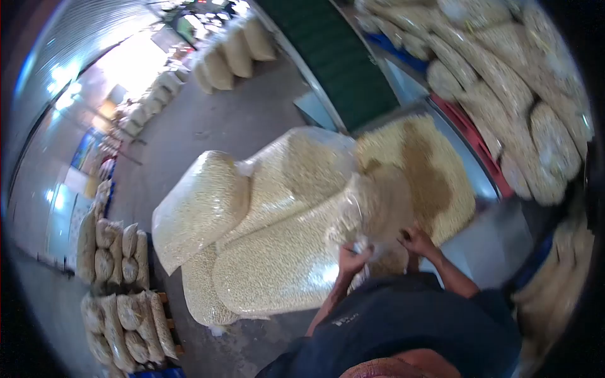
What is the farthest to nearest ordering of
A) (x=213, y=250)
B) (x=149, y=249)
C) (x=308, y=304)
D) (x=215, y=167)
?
(x=149, y=249) > (x=213, y=250) > (x=215, y=167) > (x=308, y=304)

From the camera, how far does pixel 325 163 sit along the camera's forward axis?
4.067 feet

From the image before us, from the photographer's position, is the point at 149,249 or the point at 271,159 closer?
the point at 271,159

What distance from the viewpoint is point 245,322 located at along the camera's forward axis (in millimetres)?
1459

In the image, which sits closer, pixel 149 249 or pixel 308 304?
pixel 308 304

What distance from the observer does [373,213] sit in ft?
2.272

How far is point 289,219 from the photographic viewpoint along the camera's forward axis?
1.012 meters

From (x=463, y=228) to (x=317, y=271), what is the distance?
124.3cm

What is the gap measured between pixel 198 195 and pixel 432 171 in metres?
1.729

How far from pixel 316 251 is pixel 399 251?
14.06 inches

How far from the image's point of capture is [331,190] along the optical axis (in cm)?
109.5

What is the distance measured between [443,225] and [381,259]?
93.5 centimetres

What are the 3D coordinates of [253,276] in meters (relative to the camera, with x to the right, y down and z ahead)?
(-0.260, 0.468, 0.901)

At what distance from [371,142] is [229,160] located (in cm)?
115.4

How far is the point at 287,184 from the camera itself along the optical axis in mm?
1038

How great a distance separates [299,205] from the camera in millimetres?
996

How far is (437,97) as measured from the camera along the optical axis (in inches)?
57.66

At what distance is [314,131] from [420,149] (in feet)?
3.341

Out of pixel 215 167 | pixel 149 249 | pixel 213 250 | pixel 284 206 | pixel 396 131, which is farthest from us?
pixel 149 249

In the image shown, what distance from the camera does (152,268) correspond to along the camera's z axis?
2.347 m

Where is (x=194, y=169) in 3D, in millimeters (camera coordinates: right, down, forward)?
(-613, -91, 968)

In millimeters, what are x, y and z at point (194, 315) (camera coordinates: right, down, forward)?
(-798, 951, 1013)
